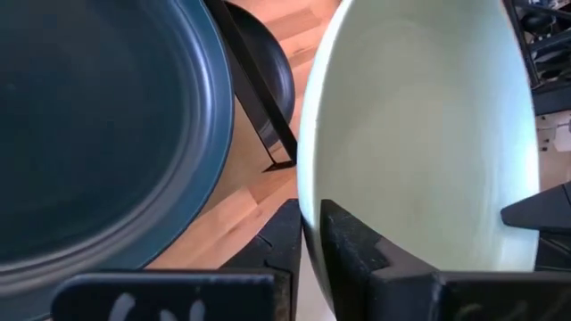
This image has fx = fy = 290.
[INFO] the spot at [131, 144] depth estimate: 16.2cm.
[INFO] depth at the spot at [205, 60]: 16.7cm.
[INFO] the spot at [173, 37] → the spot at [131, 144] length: 6.6cm.
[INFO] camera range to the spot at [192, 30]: 16.4cm.
